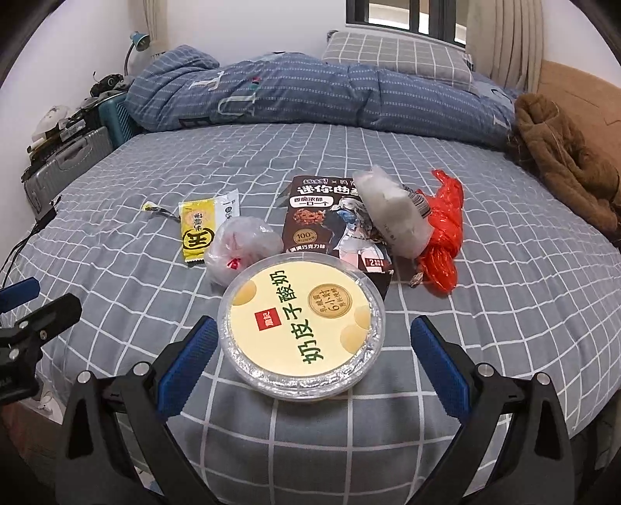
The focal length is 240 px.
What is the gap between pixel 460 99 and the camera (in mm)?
578

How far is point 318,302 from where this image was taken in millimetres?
123

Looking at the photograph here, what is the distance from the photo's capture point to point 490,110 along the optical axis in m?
0.584

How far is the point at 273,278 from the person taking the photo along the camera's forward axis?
0.135 metres

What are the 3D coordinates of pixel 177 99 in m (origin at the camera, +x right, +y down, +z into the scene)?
(-0.546, -0.607, 0.679)

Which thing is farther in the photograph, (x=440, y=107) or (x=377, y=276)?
(x=440, y=107)

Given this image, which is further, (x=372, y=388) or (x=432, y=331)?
(x=372, y=388)

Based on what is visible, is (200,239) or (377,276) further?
(200,239)

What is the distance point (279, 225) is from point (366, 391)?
0.680 feet

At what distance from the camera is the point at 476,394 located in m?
0.055

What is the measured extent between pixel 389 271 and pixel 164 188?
41.1 cm

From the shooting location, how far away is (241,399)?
136 millimetres

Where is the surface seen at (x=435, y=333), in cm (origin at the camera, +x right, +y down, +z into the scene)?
(5.2, 3.5, 9.1)

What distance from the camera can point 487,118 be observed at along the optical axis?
1.942 feet

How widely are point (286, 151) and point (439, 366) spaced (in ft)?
1.681

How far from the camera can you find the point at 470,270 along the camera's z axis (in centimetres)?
23.4

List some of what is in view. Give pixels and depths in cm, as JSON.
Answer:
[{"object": "yogurt cup", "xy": [301, 330], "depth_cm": 11.0}]

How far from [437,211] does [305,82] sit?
630 mm
